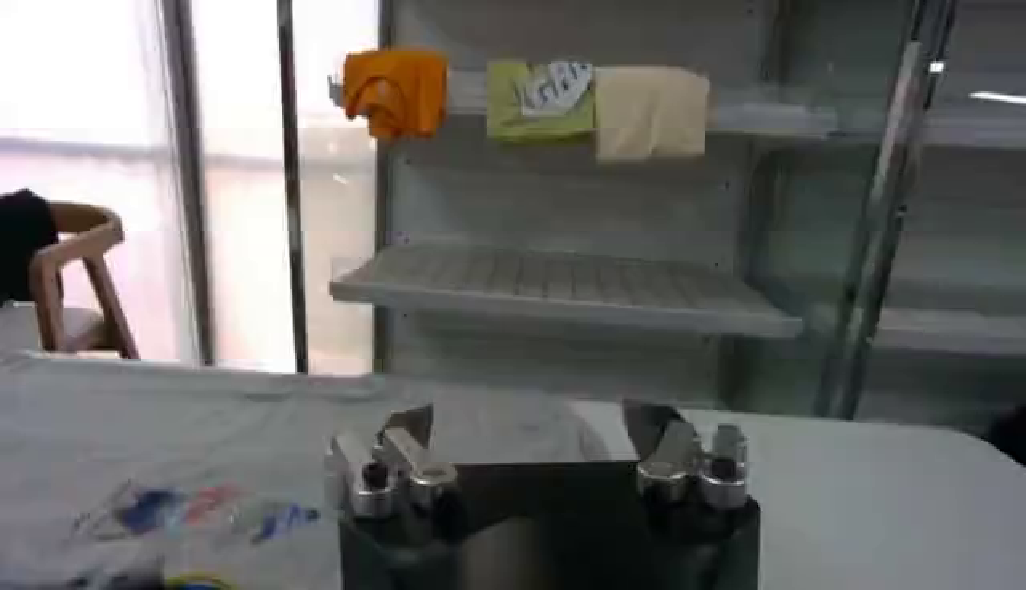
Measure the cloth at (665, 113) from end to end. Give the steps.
Real size ≈ 18.6 cm
Endpoints: (597, 113), (706, 113)
Size in pixels = 706 - 597 = 109 px
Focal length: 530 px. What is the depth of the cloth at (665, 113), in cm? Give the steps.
Depth = focal length × real size / size in pixels = 530 × 18.6 / 109 = 90.4 cm
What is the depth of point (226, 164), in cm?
160.4
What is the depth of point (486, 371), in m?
1.433
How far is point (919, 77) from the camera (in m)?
0.756
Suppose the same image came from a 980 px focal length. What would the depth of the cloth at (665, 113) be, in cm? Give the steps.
Depth = focal length × real size / size in pixels = 980 × 18.6 / 109 = 167.2 cm
